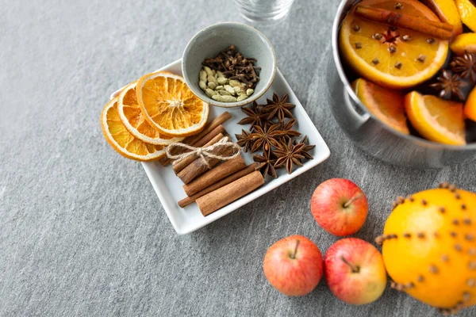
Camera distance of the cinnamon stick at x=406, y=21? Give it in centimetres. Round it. 49
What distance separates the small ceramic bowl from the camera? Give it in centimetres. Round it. 55
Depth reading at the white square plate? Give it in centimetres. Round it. 56
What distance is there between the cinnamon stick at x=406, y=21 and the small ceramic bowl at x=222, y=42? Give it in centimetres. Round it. 17
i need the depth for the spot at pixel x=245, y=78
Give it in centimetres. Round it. 55
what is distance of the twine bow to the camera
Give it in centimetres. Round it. 54
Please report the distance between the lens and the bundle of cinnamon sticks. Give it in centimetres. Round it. 54
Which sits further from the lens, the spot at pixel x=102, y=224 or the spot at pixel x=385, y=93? spot at pixel x=102, y=224
